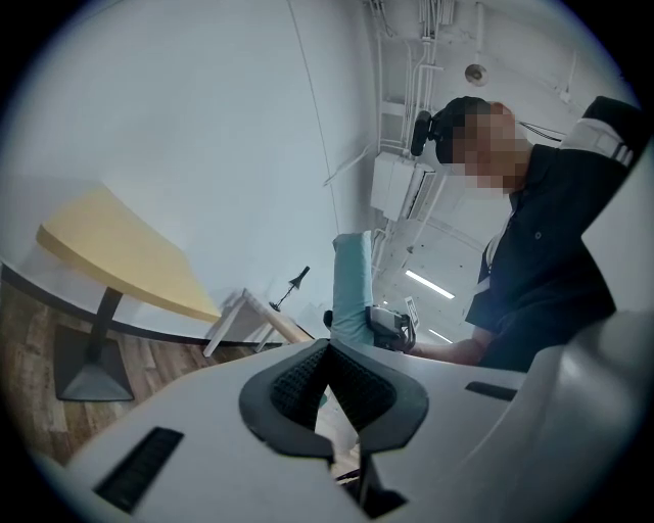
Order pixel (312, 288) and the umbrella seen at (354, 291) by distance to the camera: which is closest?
the umbrella seen at (354, 291)
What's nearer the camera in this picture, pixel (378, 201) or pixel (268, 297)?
pixel (268, 297)
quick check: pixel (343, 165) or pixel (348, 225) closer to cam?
pixel (343, 165)
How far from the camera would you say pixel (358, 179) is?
2.11 metres
